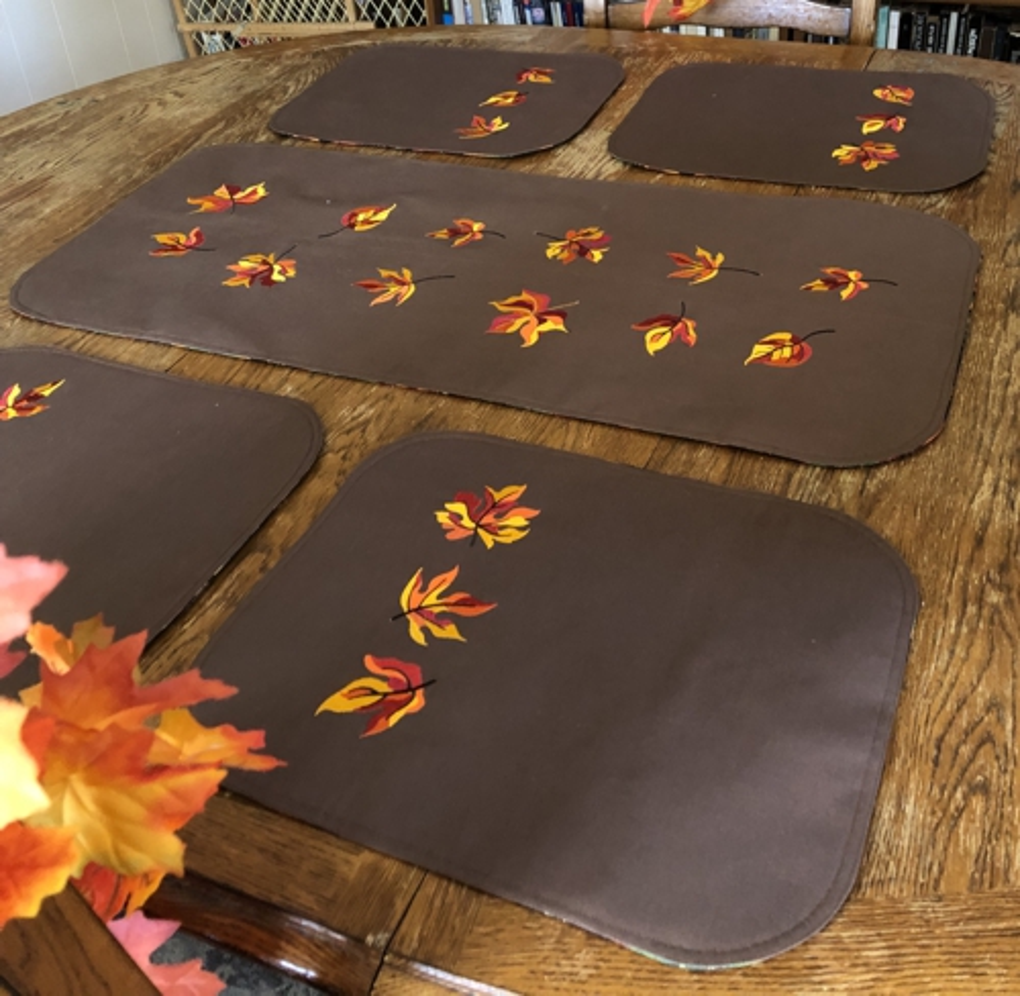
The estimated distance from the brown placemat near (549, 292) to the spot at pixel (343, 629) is 0.46 m.
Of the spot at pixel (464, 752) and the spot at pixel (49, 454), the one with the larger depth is the spot at pixel (49, 454).
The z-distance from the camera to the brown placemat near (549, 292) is 1.53 m.
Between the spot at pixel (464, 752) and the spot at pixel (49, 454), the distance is 0.51 m.
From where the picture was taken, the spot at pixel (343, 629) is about 1.21 m away.
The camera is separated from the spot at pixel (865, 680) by 1.14 m.
